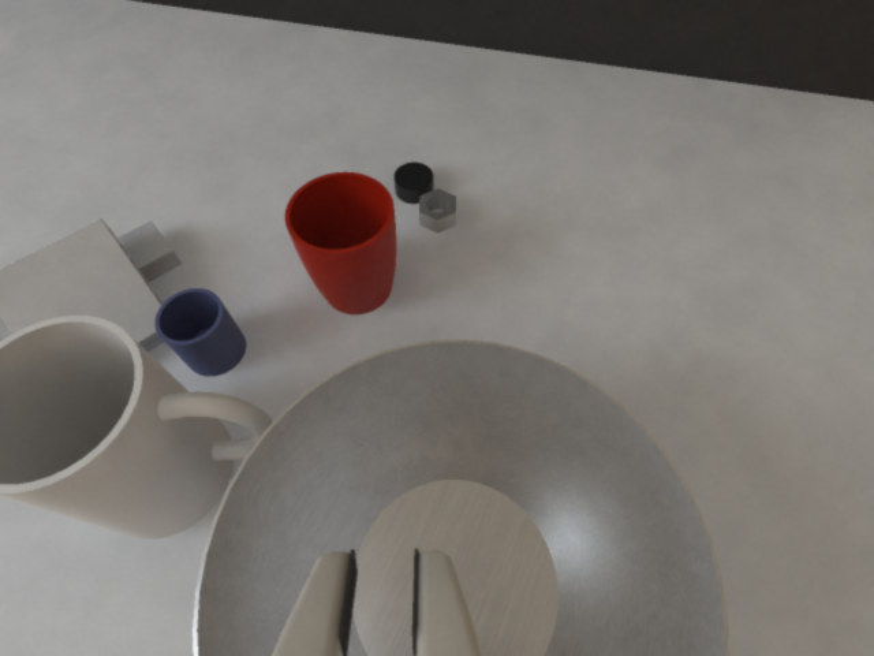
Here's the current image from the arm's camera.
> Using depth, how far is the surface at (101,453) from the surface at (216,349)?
about 11.0 cm
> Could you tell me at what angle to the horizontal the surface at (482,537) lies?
about 0 deg
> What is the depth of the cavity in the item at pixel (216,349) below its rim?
about 3.7 cm
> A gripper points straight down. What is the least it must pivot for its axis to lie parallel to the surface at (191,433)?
about 0 deg
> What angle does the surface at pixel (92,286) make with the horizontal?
about 16 deg
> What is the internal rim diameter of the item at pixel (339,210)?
about 5.4 cm
